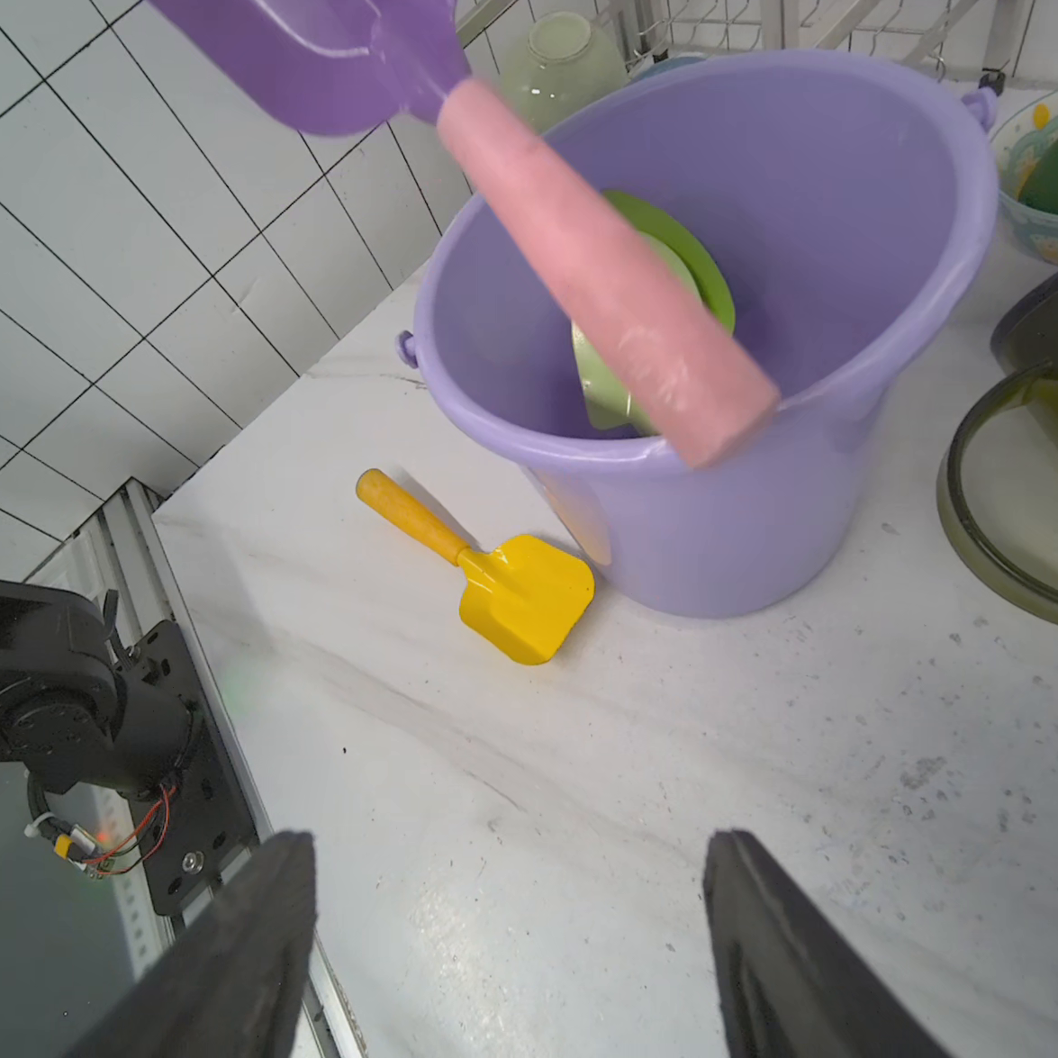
<question>Which of the smooth wooden handle at pixel x=382, y=492 or the pink handle at pixel x=682, y=366 is the shorter distance from the camera? Format: JSON</question>
<answer>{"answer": "pink handle"}</answer>
<question>In this picture, how far from the camera is the yellow scoop at pixel x=531, y=587 in cm? Format: JSON</question>
<answer>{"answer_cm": 37.8}</answer>
